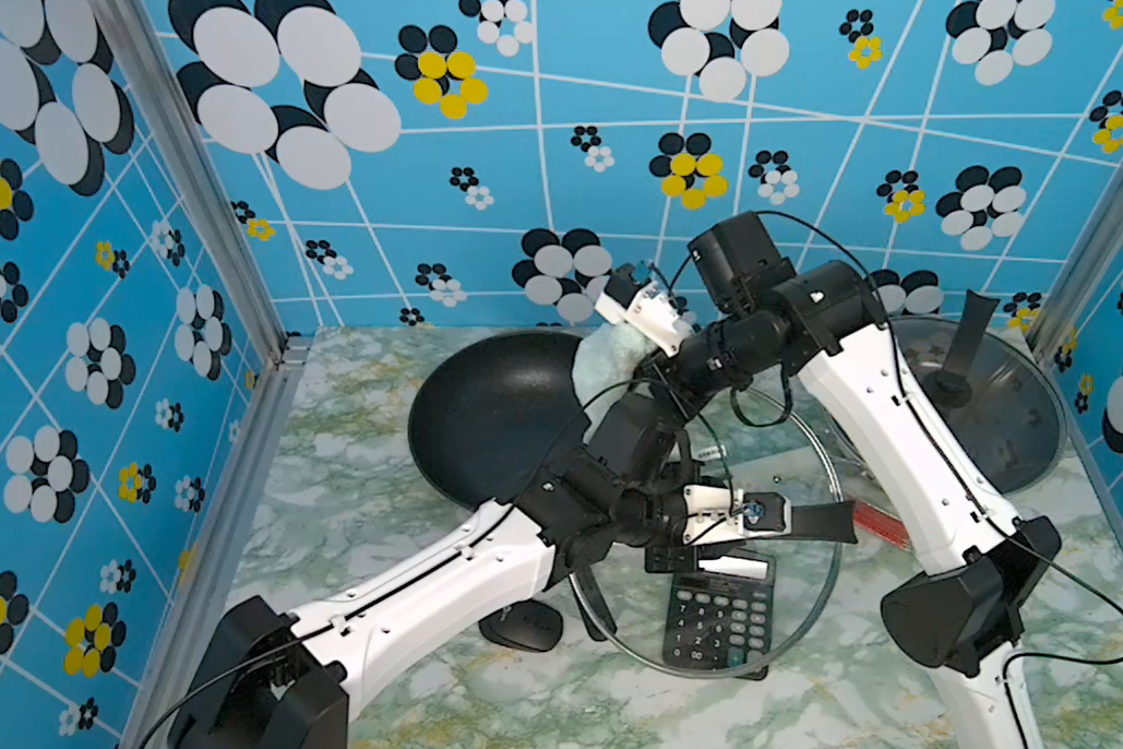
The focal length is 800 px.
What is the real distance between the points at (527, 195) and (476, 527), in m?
0.65
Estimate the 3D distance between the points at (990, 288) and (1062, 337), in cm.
14.1
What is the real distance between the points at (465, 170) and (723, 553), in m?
0.62
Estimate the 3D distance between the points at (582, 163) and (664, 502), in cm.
54.0
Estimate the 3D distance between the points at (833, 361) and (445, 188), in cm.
67.0
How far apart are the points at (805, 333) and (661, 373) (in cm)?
15.4
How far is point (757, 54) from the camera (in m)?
0.93
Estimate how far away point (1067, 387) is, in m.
1.21
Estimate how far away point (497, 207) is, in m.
1.09
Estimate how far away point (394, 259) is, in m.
1.16
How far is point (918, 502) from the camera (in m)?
0.57
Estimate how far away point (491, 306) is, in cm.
123.0
